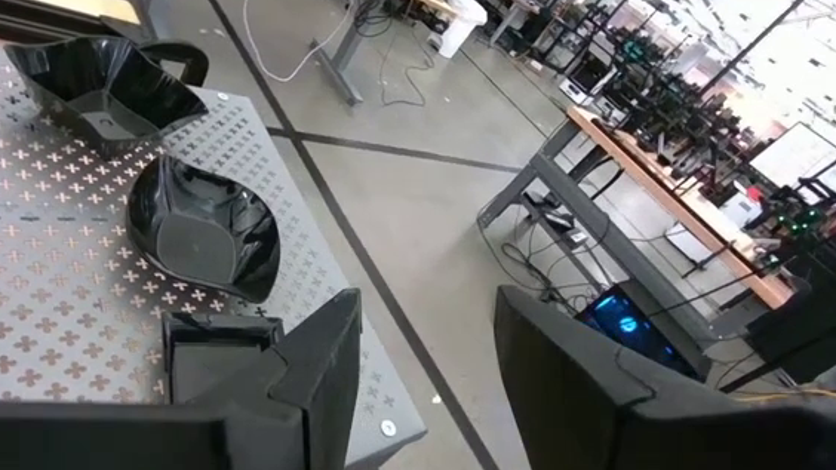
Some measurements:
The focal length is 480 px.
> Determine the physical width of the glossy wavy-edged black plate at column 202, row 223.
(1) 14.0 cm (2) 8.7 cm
(2) 8.7 cm
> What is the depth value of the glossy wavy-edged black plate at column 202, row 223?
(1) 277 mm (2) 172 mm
(1) 277 mm
